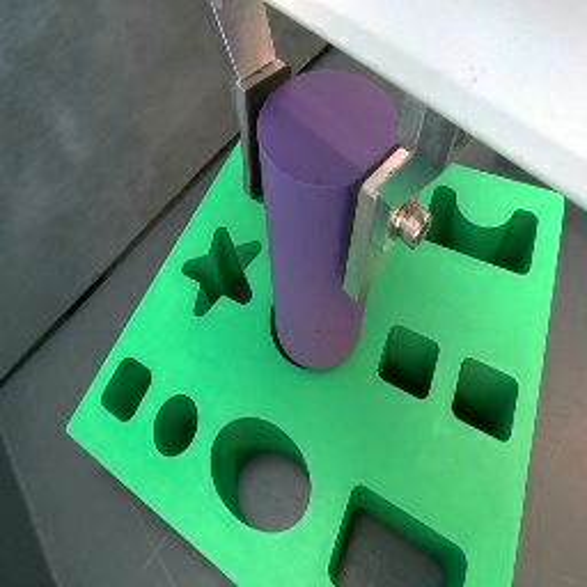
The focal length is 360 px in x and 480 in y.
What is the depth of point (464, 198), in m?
0.232
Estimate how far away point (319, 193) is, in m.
0.118
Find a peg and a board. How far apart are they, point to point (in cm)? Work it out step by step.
Peg: at (312, 232), depth ≈ 12.9 cm
Board: at (457, 471), depth ≈ 16.7 cm
Difference in the image plane ≈ 10.6 cm
Depth difference = 16.7 - 12.9 = 3.8 cm
Distance = √(difference in the image plane² + depth difference²) = √(10.6² + 3.8²) = 11.3 cm
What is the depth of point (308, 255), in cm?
13.8
